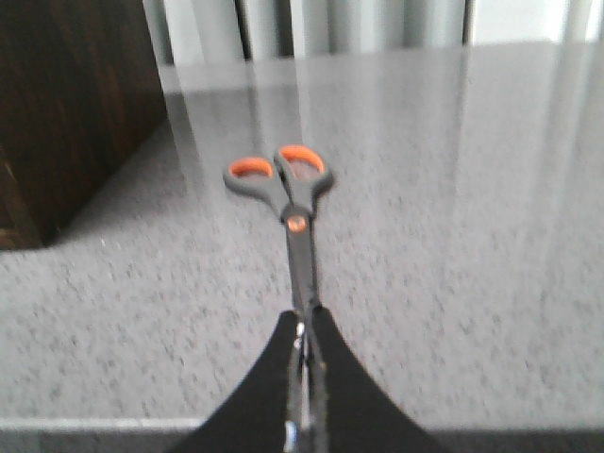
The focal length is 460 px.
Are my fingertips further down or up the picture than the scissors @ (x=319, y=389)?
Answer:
up
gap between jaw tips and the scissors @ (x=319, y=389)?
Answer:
~1.5in
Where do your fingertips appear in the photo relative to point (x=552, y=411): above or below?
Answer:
above
